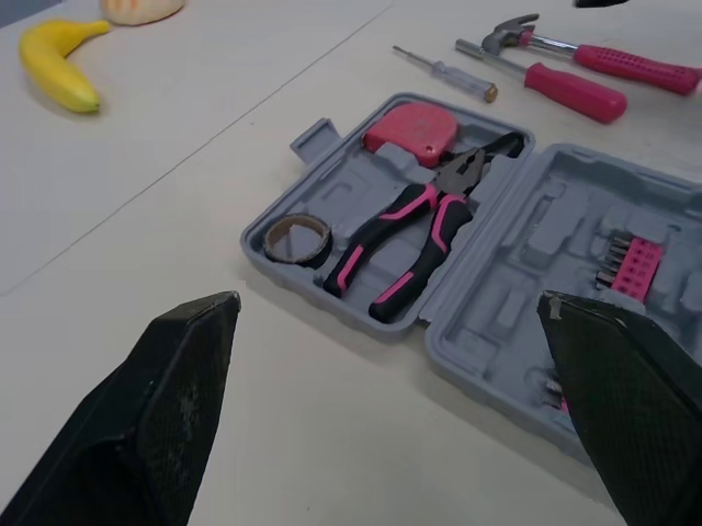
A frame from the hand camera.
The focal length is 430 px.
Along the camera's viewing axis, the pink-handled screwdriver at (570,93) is 35.7cm out.
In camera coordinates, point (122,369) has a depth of 6.4cm.
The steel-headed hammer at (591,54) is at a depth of 39.2cm.
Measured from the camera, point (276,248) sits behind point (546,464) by 8.1cm.
